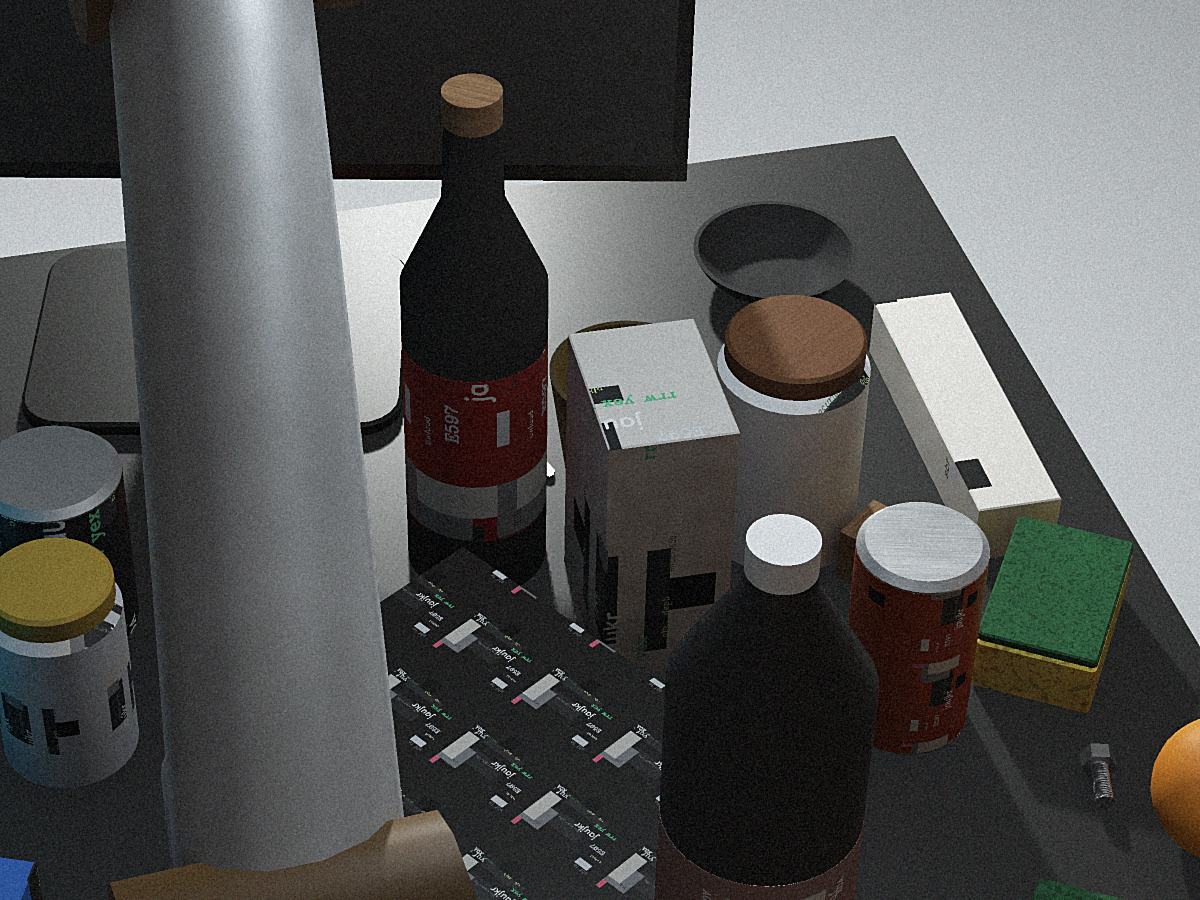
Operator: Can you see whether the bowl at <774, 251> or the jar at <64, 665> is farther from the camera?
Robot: bowl
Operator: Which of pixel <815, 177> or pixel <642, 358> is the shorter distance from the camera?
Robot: pixel <642, 358>
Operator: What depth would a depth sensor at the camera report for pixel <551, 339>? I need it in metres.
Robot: 1.71
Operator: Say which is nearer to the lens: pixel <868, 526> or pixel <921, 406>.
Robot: pixel <868, 526>
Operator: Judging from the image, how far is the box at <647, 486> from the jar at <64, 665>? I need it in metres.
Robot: 0.30
